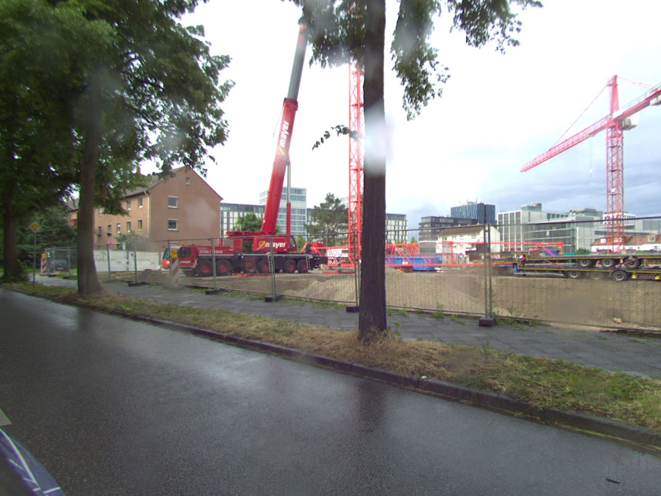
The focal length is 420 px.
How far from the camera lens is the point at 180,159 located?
16.9 metres

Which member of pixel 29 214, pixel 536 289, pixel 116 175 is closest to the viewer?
pixel 29 214

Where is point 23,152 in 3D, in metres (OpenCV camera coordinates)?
(-15.70, -4.74, 22.04)

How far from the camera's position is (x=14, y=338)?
314 inches

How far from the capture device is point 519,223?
786 centimetres

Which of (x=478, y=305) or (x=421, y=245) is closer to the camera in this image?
(x=421, y=245)

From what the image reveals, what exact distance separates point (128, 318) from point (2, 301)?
8.00 metres

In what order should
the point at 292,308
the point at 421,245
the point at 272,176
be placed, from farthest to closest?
the point at 272,176 → the point at 292,308 → the point at 421,245

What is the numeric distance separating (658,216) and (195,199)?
53.5 meters

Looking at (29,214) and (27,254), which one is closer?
(29,214)

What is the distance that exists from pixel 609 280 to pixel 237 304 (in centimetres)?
2777

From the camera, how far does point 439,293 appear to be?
990 inches

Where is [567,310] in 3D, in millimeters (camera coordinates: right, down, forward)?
(15892, 4047, 27302)

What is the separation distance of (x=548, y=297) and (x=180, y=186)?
43439 millimetres

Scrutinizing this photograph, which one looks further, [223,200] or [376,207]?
[223,200]

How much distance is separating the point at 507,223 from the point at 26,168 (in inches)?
900

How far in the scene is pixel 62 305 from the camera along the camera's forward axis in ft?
45.8

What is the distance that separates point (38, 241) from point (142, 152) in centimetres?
3897

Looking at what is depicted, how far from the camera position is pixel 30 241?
4716cm

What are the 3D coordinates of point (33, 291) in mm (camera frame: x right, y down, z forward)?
(-12687, 1814, 18438)

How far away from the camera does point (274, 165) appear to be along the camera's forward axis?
41607 mm

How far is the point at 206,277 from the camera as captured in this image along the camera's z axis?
3487 centimetres

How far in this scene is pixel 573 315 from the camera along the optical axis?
26.7 metres
